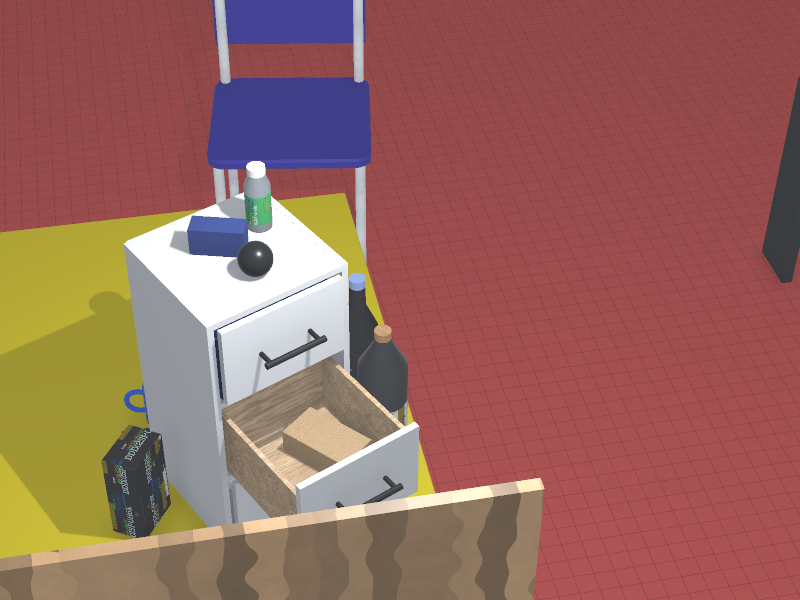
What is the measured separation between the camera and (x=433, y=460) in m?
3.772

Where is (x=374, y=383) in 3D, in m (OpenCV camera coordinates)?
(-0.044, 0.144, 2.569)

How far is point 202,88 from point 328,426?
282.0 cm

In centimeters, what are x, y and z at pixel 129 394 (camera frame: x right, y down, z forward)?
(-50.2, 17.5, 277.5)

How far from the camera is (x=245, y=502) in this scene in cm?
251.1

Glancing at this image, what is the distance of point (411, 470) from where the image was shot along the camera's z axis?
7.866 ft

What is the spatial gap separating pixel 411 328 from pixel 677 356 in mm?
733

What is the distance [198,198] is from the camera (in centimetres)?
460.9

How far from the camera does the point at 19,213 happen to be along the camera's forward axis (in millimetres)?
4544

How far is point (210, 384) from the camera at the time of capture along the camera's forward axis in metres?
2.324

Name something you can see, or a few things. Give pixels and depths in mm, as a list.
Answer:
- block [216, 236]: 2348 mm
- box [321, 440]: 2460 mm

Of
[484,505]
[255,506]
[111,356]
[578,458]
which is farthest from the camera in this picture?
[578,458]

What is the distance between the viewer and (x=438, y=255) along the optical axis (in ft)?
14.450

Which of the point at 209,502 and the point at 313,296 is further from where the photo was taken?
the point at 209,502

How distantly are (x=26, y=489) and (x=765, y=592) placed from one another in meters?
1.738

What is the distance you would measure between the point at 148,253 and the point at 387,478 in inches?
20.52

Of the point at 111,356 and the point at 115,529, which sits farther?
the point at 111,356

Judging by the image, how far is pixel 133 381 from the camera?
289.6 centimetres
